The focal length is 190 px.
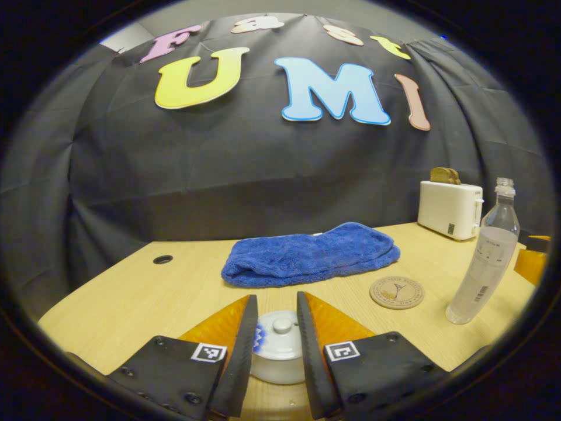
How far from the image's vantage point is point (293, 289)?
304mm

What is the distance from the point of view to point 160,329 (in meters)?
0.175

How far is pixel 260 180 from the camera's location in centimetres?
54.1

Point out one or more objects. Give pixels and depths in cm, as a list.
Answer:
- teapot [277,351]: 8.4 cm
- tabletop [146,298]: 24.5 cm
- lid knob [283,325]: 10.2 cm

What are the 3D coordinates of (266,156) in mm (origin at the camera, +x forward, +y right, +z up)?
(529, -42, 179)

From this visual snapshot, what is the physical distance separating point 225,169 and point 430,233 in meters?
0.705

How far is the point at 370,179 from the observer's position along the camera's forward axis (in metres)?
0.571

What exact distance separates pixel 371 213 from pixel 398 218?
0.429 ft

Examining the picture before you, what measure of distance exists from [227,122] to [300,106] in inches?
9.21

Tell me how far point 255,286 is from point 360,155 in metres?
0.532

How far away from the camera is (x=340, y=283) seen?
0.305 metres

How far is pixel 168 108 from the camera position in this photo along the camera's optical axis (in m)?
0.443

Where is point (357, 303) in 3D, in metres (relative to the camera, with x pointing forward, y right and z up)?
(0.242, 0.122, -0.164)

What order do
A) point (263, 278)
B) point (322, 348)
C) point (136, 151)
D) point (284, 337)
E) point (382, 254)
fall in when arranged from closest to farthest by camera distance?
point (322, 348) → point (284, 337) → point (263, 278) → point (382, 254) → point (136, 151)

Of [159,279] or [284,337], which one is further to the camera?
[159,279]

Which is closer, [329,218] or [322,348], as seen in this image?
[322,348]

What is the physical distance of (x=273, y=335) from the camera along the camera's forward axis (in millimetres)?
98

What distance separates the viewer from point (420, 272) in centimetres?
28.4
